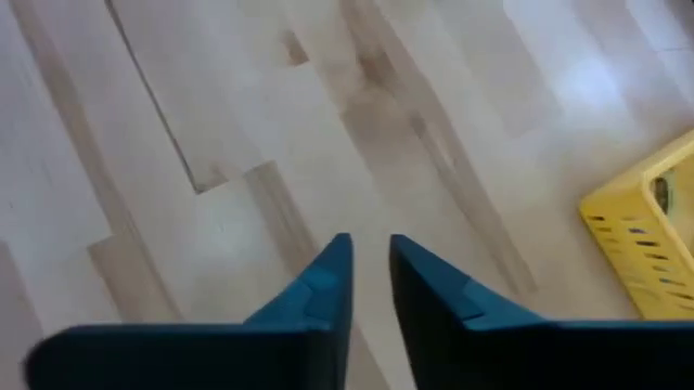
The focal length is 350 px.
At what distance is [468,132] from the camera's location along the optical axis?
20.9cm

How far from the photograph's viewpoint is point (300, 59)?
0.664ft

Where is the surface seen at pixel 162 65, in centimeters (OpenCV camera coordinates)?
(-9.9, -7.0, 19.1)

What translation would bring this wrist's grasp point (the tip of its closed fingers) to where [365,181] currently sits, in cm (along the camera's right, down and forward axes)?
(0.1, -2.5, 8.7)

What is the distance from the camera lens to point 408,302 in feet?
0.283

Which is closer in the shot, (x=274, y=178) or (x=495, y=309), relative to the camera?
(x=495, y=309)

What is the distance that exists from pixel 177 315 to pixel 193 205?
0.179ft

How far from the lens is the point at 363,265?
188 millimetres

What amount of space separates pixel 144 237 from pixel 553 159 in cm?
23.4

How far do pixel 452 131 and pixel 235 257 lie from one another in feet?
0.460

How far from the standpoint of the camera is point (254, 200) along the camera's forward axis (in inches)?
7.31

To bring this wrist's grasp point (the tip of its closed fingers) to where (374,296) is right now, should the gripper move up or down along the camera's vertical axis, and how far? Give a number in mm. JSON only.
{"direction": "down", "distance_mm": 35}

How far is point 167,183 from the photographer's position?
7.13 inches

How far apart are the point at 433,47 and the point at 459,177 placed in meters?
0.082

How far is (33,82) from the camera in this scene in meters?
0.180

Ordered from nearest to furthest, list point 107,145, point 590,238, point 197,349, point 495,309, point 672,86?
point 197,349 → point 495,309 → point 107,145 → point 590,238 → point 672,86

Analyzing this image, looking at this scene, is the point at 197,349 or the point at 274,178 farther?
the point at 274,178

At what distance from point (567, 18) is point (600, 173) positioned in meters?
0.106

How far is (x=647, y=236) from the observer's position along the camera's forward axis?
16.7cm

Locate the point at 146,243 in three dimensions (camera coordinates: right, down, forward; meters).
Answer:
(-0.099, 0.025, 0.175)

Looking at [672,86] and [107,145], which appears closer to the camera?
[107,145]

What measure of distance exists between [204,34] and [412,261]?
181 millimetres

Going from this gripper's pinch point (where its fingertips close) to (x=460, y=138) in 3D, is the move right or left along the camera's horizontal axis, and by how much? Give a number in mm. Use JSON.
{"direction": "right", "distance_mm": 57}

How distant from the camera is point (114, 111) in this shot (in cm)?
18.4

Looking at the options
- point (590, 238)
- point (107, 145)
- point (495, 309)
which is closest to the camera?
point (495, 309)

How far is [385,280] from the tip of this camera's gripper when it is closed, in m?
0.084

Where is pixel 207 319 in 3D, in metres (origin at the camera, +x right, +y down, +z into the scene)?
(-0.068, 0.062, 0.173)
